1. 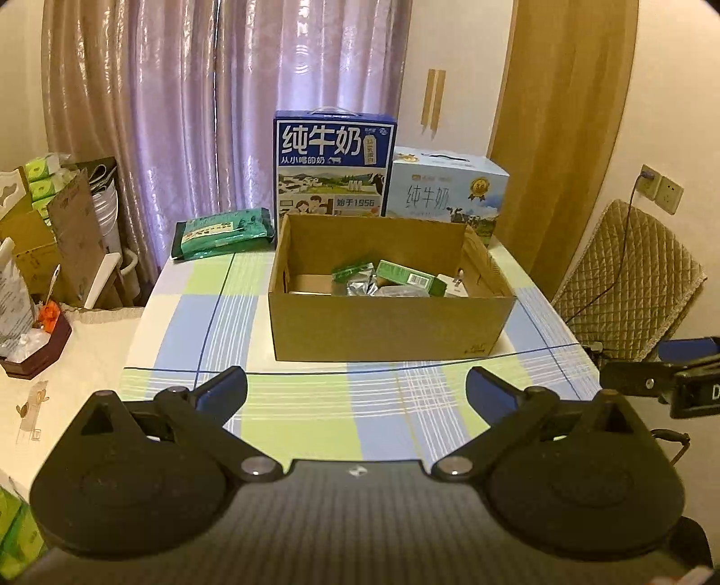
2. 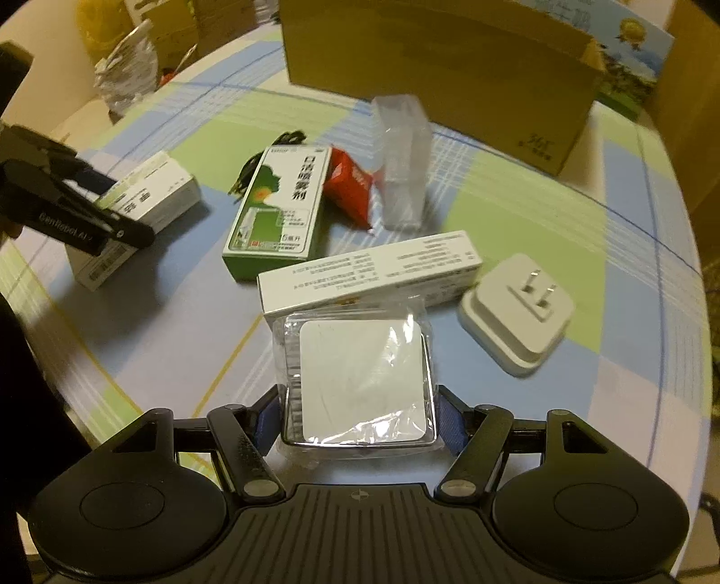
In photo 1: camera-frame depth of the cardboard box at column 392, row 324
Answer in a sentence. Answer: The z-distance from the camera to the cardboard box at column 392, row 324 is 43.8 cm.
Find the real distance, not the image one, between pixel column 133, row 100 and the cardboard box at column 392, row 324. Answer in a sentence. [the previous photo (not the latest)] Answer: The estimated distance from the cardboard box at column 392, row 324 to pixel column 133, row 100 is 157.4 cm.
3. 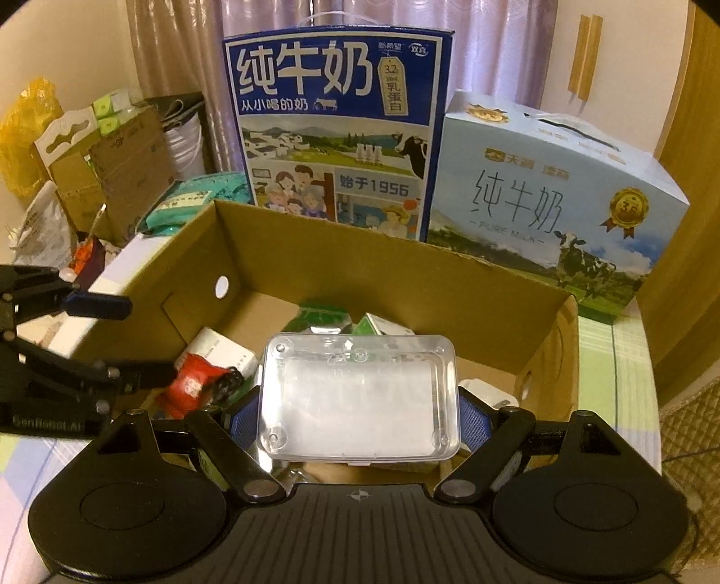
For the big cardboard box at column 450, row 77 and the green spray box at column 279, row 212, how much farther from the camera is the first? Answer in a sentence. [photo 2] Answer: The additional distance from the camera to the big cardboard box at column 450, row 77, beyond the green spray box at column 279, row 212, is 3.9 cm.
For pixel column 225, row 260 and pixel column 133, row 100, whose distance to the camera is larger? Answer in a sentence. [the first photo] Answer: Out of pixel column 225, row 260 and pixel column 133, row 100, the one further from the camera is pixel column 133, row 100.
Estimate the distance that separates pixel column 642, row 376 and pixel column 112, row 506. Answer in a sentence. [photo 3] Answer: Pixel column 642, row 376 and pixel column 112, row 506 sit about 47.5 cm from each other.
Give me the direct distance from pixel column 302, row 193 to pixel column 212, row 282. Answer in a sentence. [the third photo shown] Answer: The real-world distance between pixel column 302, row 193 and pixel column 212, row 282 is approximately 14.3 cm.
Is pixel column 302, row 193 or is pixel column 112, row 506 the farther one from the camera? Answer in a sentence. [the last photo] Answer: Of pixel column 302, row 193 and pixel column 112, row 506, the one farther from the camera is pixel column 302, row 193.
